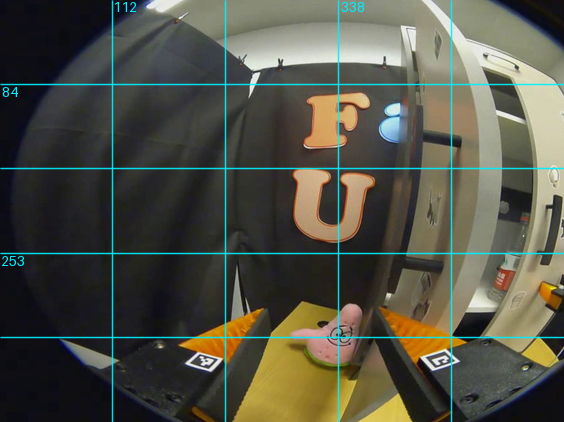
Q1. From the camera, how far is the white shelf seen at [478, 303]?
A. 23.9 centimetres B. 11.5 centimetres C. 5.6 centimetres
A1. A

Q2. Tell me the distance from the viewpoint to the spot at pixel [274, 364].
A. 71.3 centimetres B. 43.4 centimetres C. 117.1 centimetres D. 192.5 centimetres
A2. B

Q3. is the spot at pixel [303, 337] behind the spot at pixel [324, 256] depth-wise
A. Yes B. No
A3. B

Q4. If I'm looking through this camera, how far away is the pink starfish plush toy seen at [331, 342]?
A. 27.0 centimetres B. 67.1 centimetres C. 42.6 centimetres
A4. C

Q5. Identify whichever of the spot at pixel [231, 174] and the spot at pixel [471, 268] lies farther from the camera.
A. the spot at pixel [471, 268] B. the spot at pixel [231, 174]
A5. B

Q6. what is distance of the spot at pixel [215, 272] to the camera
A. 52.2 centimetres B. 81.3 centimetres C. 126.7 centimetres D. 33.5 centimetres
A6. B

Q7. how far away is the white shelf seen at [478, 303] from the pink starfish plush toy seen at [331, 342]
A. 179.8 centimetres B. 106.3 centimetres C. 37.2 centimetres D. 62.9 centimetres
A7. C

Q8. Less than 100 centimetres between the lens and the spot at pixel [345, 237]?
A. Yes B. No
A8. A

